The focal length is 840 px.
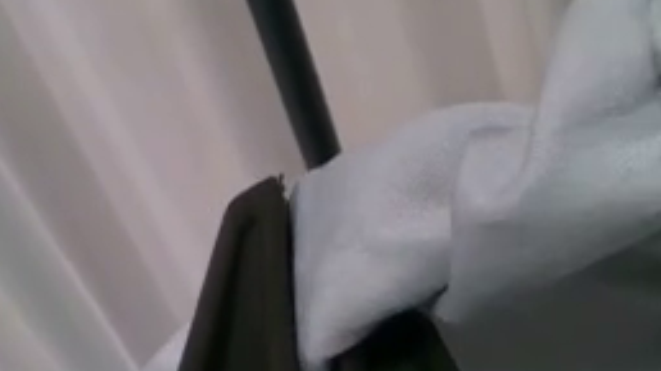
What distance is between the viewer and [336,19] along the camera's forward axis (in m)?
1.068

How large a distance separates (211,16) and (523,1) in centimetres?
38.5

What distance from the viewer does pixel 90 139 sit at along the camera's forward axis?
123.2cm

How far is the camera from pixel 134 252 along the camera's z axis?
4.476 feet

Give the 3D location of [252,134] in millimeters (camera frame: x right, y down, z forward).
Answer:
(-119, -72, 1190)

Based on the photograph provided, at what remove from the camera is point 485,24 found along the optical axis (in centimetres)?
105.0

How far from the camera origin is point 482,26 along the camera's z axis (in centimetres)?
105.1

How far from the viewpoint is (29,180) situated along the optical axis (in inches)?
49.95

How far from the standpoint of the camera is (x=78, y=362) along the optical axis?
1.494 meters

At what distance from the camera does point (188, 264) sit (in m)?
1.348

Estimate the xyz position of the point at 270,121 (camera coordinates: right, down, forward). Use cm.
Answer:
(-9.2, -8.9, 117.3)

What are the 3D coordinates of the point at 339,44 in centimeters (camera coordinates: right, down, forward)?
(0.4, -18.0, 109.1)

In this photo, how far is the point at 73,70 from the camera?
3.788 feet
